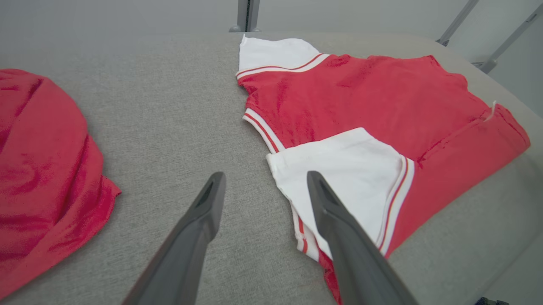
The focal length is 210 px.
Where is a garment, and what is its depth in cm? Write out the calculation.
Location: (323, 94)
Edge pixels: (252, 38), (461, 194)
Span in pixels = sqrt((461 - 252)**2 + (194 - 38)**2) = 261 px
True span ~ 36.2 cm
Distance from the camera = focal length * true span / span in pixels = 210 * 36.2 / 261 = 29.1 cm
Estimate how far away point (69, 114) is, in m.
0.17
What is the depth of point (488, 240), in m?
0.21
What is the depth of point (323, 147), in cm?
21.3
